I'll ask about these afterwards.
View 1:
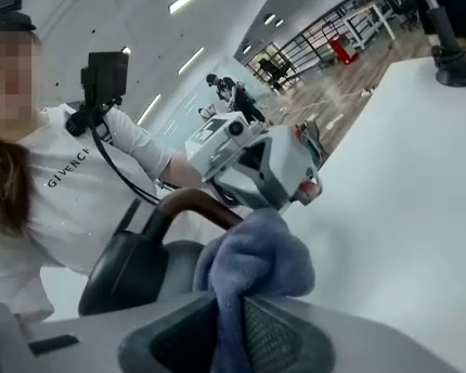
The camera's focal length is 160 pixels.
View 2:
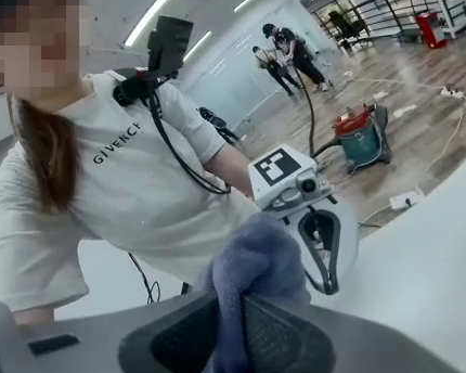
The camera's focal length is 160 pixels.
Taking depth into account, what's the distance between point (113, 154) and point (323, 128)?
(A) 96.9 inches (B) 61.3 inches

(A) 96.9 inches

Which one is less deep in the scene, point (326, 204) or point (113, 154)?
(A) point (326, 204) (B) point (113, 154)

(A) point (326, 204)

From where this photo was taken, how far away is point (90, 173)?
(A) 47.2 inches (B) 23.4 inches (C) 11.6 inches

(C) 11.6 inches

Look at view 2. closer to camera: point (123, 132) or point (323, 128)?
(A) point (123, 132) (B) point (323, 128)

(A) point (123, 132)

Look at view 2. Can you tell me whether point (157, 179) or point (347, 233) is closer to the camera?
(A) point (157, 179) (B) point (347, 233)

(B) point (347, 233)

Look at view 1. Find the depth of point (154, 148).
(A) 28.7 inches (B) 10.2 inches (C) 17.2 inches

(C) 17.2 inches

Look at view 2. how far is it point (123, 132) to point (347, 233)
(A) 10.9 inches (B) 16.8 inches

(B) 16.8 inches

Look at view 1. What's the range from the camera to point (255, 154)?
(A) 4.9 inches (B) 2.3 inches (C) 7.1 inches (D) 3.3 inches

(C) 7.1 inches

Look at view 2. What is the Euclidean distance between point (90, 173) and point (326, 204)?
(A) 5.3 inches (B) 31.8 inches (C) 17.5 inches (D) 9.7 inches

(C) 17.5 inches

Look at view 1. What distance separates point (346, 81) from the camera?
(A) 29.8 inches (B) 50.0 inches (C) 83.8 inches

(C) 83.8 inches

